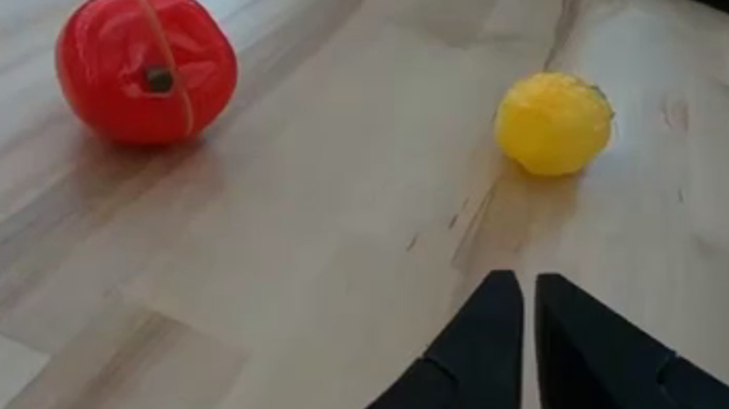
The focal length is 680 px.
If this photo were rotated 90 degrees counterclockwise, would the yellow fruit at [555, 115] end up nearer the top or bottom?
Top

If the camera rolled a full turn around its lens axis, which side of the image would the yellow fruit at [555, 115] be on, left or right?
Right

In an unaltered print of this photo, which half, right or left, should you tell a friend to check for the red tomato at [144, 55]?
Left

